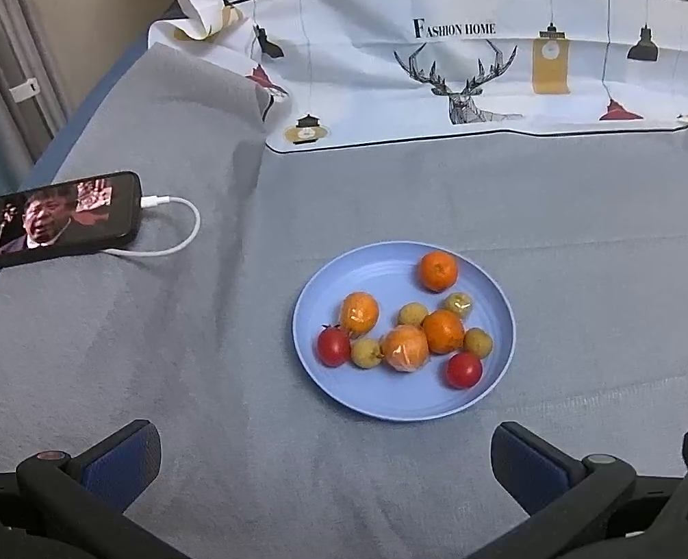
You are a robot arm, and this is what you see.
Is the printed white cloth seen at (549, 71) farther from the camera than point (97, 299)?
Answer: Yep
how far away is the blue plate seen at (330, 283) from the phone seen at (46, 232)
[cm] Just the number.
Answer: 26.3
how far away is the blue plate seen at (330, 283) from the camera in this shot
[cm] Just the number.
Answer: 48.8
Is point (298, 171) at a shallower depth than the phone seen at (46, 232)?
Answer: Nope
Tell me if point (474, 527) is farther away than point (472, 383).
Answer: Nope
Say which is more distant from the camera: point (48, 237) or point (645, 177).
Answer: point (645, 177)
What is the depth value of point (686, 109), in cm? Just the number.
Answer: 67.4
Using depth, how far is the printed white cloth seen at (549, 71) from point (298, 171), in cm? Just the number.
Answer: 43.2
